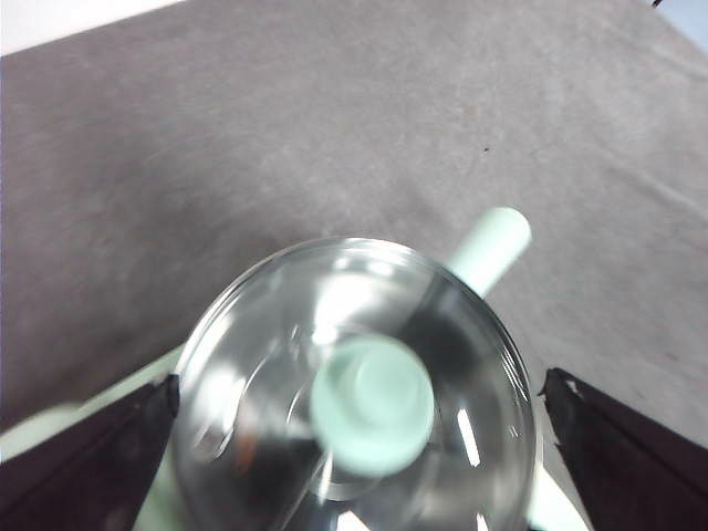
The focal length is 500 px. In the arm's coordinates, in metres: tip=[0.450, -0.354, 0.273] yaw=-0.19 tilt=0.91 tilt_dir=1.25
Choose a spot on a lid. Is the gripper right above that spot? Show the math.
Lid: at (355, 387)
Going straight down, the gripper lands at: (333, 448)
Error right in the image ≈ 0.005 m
Error up in the image ≈ 0.016 m
Image right, in the arm's axes = (cos(yaw), sin(yaw)) = (cos(-0.19), sin(-0.19)) = (0.982, -0.189)
Image up, in the arm's axes = (-sin(yaw), cos(yaw)) = (0.189, 0.982)
Move = error right × image right + error up × image up = 0.005 × (0.982, -0.189) + 0.016 × (0.189, 0.982) = (0.008, 0.015) m
New position = tip + move = (0.450, -0.354) + (0.008, 0.015) = (0.458, -0.339) m
Length of the move = √(0.008² + 0.015²) = 0.017 m
Lined up (within 0.02 m)? 0.017 < 0.02, so yes
